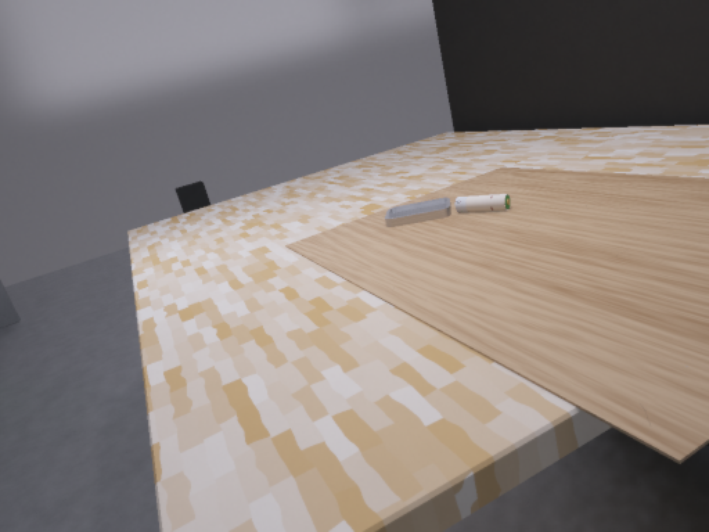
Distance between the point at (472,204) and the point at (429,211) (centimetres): 5.8 centimetres
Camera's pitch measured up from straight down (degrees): 71 degrees
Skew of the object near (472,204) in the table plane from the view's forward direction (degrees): 49 degrees
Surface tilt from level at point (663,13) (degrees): 90 degrees
